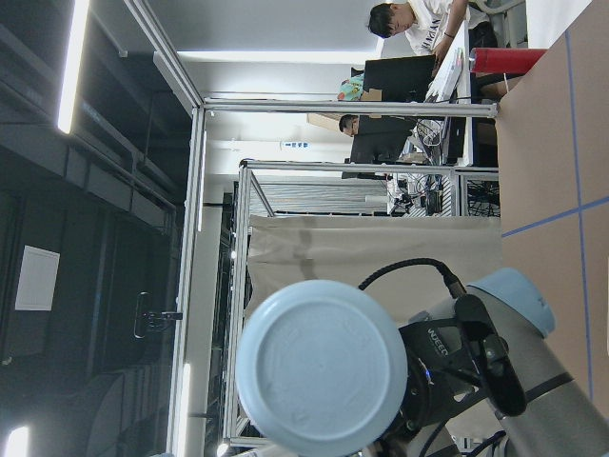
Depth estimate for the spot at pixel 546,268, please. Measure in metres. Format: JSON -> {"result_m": 1.020}
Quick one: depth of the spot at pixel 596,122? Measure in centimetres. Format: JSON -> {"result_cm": 84.6}
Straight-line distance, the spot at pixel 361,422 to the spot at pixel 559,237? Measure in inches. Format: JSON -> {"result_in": 38.2}
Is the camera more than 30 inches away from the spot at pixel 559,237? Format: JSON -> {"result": true}
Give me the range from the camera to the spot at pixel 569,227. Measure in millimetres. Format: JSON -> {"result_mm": 929}
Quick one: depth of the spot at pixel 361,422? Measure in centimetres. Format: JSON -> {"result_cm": 16.1}
